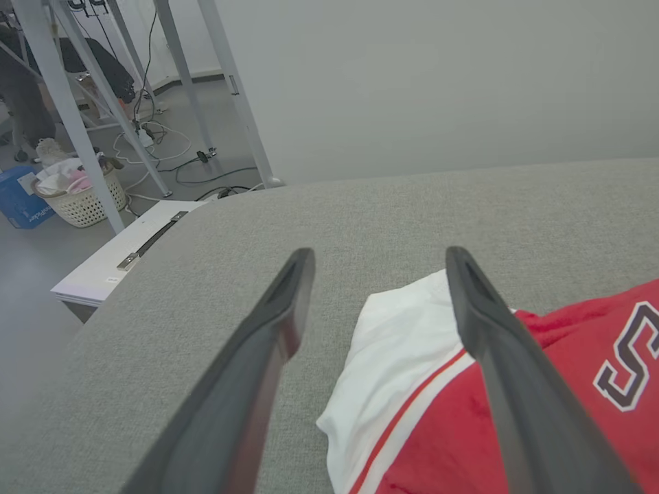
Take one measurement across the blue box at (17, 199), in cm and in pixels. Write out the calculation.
Real span: about 21.8 cm
Endpoints: (4, 172), (31, 228)
Apparent span = sqrt((31 - 4)^2 + (228 - 172)^2) = 62 px
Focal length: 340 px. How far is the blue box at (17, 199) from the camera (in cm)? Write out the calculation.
Depth = focal length * real span / apparent span = 340 * 21.8 / 62 = 119.5 cm
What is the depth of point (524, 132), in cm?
60.2
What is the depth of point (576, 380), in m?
0.181
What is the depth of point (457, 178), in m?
0.409
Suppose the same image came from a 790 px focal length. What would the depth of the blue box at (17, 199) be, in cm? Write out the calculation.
Depth = focal length * real span / apparent span = 790 * 21.8 / 62 = 277.8 cm
